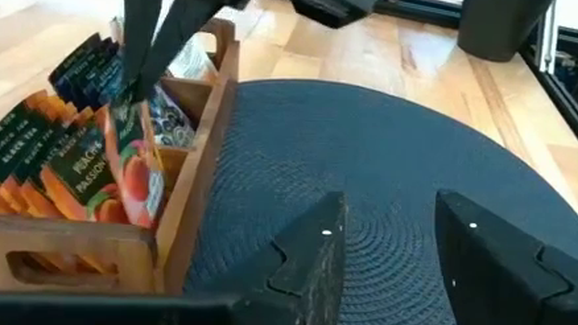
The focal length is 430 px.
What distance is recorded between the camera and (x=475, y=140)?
0.38m

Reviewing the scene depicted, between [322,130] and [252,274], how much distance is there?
0.998 feet

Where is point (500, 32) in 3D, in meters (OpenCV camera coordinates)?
(0.277, -0.170, 0.521)

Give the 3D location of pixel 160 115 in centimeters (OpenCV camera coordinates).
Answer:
(-7.7, -2.9, 27.0)

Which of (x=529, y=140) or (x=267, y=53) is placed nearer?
(x=529, y=140)

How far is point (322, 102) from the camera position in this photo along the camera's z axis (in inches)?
15.73

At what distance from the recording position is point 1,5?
0.48 meters

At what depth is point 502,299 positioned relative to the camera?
0.07 metres

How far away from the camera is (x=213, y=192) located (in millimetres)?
294

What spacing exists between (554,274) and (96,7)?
1.841ft

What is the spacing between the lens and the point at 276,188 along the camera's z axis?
304 millimetres

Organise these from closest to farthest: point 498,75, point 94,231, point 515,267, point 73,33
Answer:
point 515,267 → point 94,231 → point 73,33 → point 498,75

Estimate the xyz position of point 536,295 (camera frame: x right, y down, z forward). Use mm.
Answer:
(35, 19, 58)

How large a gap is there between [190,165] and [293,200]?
3.59 inches

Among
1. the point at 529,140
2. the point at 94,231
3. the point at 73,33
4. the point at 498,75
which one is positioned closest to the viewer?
the point at 94,231

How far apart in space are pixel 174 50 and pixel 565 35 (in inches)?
26.29

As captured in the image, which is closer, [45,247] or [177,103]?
[45,247]

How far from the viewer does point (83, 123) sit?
207mm

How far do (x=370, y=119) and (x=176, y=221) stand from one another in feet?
0.77

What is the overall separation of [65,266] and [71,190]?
0.03m

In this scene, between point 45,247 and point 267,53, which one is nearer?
point 45,247

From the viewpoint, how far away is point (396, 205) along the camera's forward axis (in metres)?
0.30

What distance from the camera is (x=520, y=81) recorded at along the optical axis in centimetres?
51.3
